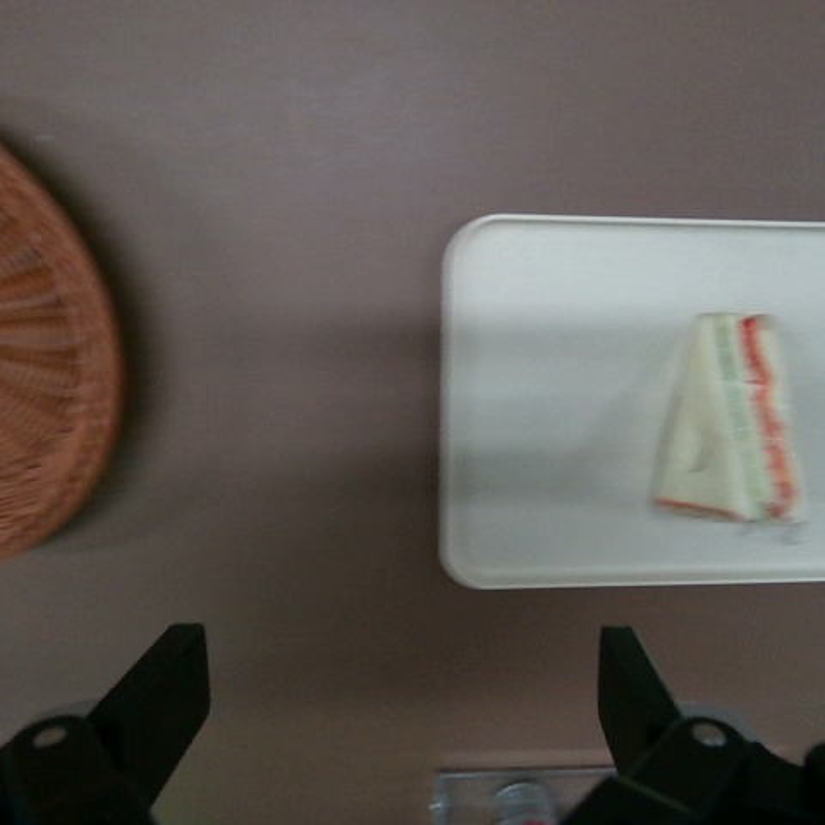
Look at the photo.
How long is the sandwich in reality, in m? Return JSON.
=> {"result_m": 0.14}
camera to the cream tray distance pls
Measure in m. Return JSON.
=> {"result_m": 0.46}
